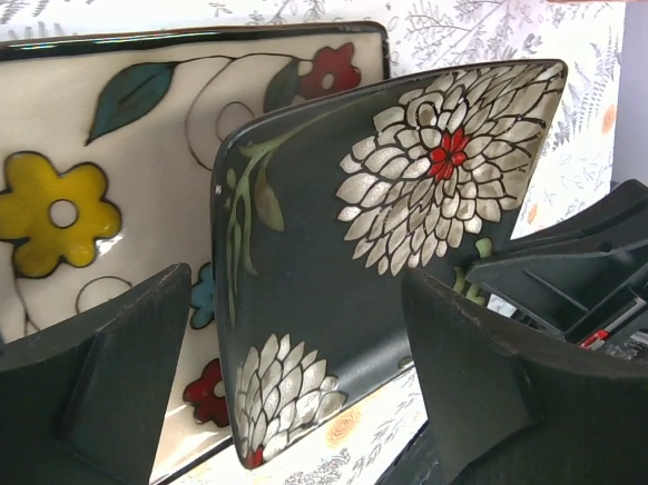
Q: Tell me the sideways distance I'd have to cover to line up with the dark floral plate near (343, 190).
A: 2.0 centimeters to the right
Q: Distance from the jaw tips to the dark floral plate near (343, 190) along the approach axis?
A. 4.5 centimeters
B. 14.7 centimeters
C. 8.1 centimeters
D. 2.5 centimeters
A: A. 4.5 centimeters
